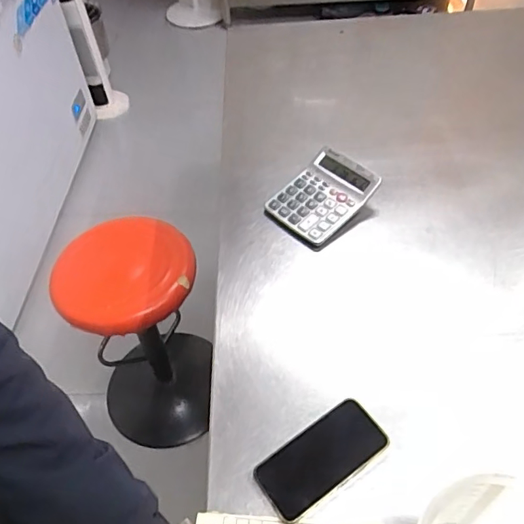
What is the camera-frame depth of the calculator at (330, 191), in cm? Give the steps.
Opposite edges: (288, 230), (358, 163)
Physical size across the line of sight: about 16.7 cm
Size in pixels = sqrt((358 - 288)^2 + (230 - 163)^2) = 97 px
Focal length: about 500 px
Distance from the camera = focal length * physical size / size in pixels = 500 * 16.7 / 97 = 86.1 cm
